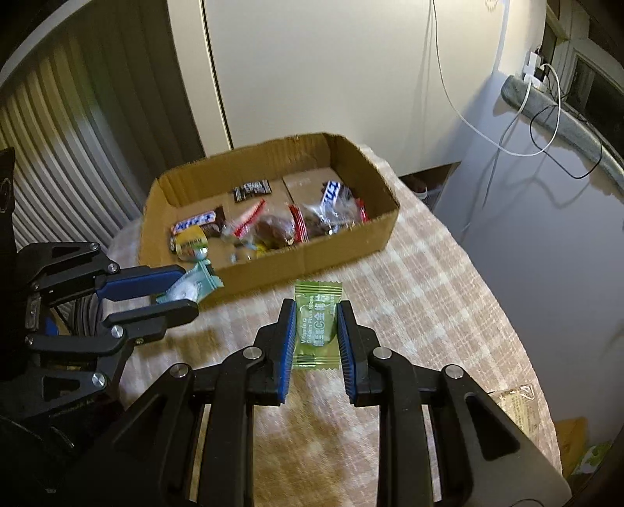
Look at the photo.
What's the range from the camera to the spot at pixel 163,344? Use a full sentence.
In camera coordinates, the spot at pixel 163,344 has a depth of 7.8 in.
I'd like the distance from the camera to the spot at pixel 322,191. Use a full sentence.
Looking through the camera, the spot at pixel 322,191 is about 12.2 in away.
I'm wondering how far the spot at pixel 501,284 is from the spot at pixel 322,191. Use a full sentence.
Measured point to point, the spot at pixel 322,191 and the spot at pixel 501,284 are 26.1 in apart.
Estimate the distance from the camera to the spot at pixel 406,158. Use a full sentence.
The depth of the spot at pixel 406,158 is 19.8 in.
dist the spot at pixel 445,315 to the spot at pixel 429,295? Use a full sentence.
The distance separating the spot at pixel 445,315 and the spot at pixel 429,295 is roughly 1.1 in.
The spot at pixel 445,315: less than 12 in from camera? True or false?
True
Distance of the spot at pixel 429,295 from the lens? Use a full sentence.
The spot at pixel 429,295 is at a depth of 9.0 in.
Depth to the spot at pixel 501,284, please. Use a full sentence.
The depth of the spot at pixel 501,284 is 22.7 in.
